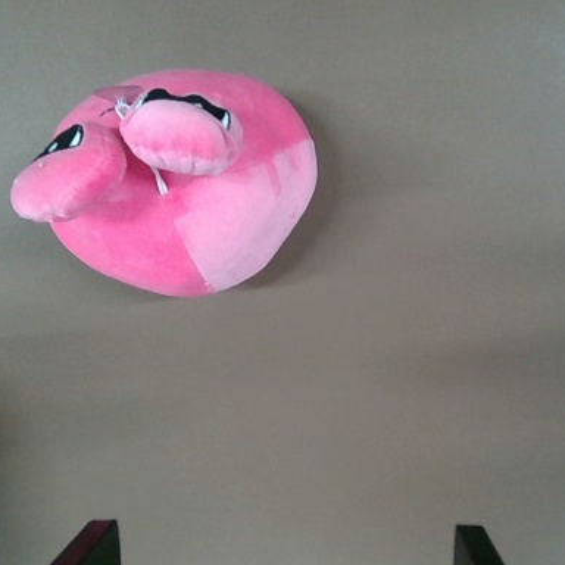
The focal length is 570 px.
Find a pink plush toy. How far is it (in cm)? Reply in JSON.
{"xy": [206, 208], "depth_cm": 32.6}
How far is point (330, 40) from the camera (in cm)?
43.3
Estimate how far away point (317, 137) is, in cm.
45.3
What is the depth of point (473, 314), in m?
0.494
